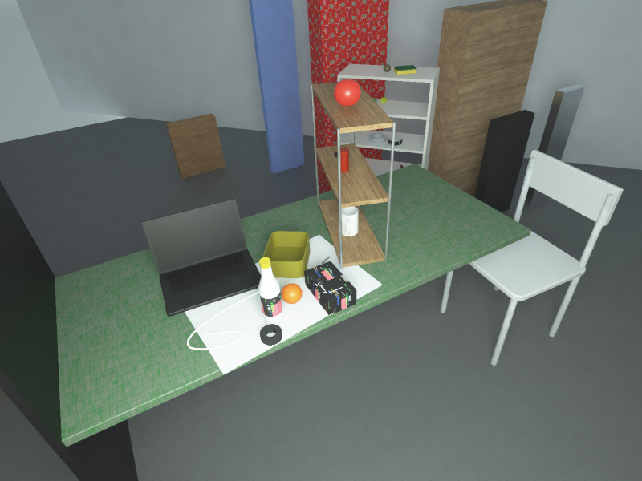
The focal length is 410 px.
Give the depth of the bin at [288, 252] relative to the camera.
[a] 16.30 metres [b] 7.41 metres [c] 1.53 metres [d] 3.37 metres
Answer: c
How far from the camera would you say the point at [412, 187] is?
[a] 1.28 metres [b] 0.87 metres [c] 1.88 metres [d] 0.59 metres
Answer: c
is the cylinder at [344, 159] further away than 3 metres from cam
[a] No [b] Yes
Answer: a
